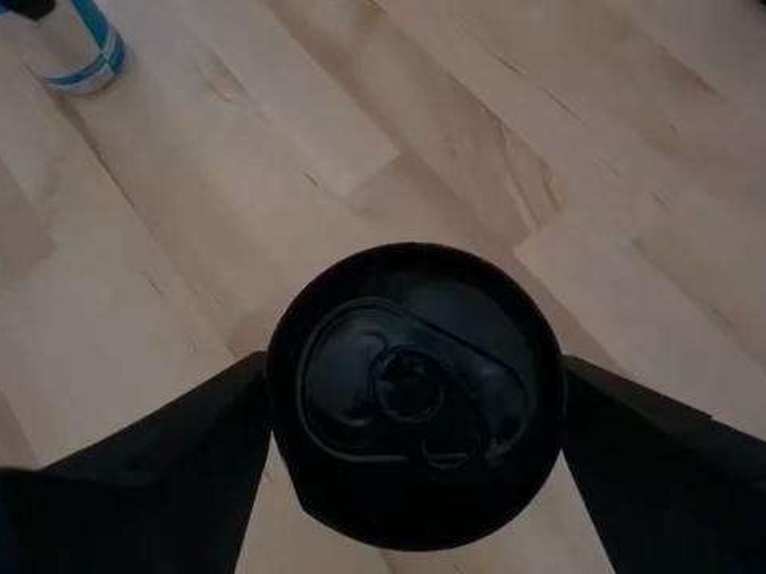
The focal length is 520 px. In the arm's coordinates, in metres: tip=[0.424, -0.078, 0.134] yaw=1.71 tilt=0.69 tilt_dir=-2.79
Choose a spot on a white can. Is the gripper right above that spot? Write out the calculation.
White can: pixel (63, 37)
Spot straight below the gripper: (428, 381)
Error right in the image ≈ -0.198 m
Error up in the image ≈ 0.203 m
Image right, in the arm's axes = (cos(yaw), sin(yaw)) = (cos(1.71), sin(1.71)) = (-0.139, 0.990)
Image up, in the arm's axes = (-sin(yaw), cos(yaw)) = (-0.990, -0.139)
Move = error right × image right + error up × image up = -0.198 × (-0.139, 0.990) + 0.203 × (-0.990, -0.139) = (-0.173, -0.224) m
Target = tip + move = (0.424, -0.078) + (-0.173, -0.224) = (0.251, -0.302) m
Distance to move = √((-0.173)² + (-0.224)²) = 0.283 m
Lined up (within 0.02 m)? 0.283 ≥ 0.02, so no
